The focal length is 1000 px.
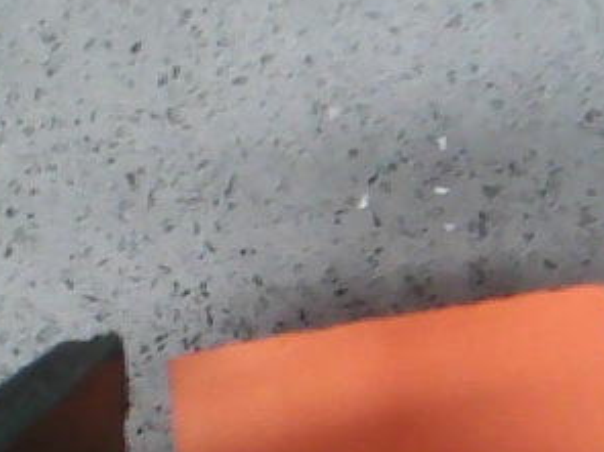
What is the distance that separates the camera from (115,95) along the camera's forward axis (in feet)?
0.684

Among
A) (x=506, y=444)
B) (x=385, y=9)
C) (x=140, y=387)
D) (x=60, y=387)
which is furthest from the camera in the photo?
(x=385, y=9)

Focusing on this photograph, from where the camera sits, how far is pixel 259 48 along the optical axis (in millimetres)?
210

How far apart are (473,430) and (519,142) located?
0.089 meters

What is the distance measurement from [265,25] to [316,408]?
0.106 meters

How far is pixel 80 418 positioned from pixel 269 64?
12.0cm

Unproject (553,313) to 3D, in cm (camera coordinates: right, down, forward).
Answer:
(3.3, 1.2, 13.0)

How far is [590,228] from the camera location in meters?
0.195

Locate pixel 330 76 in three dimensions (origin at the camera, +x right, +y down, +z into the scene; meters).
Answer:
(0.006, -0.031, 0.207)

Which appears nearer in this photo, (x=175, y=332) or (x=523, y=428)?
(x=523, y=428)

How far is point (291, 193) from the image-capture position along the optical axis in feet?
0.657

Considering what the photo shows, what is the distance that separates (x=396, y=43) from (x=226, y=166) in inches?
1.73

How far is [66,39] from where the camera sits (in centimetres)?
21.3

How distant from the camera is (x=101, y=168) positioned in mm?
204

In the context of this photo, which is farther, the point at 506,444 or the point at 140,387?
the point at 140,387

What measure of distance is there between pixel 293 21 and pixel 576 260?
77mm

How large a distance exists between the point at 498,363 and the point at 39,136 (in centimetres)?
11.5

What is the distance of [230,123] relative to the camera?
20.5 centimetres

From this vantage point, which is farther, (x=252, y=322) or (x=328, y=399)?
(x=252, y=322)

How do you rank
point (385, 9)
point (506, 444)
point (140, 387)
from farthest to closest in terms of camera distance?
point (385, 9)
point (140, 387)
point (506, 444)

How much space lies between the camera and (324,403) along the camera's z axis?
128 mm

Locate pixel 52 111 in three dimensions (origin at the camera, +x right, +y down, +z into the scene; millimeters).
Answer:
(-49, -23, 208)

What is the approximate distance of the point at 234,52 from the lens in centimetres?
21.0
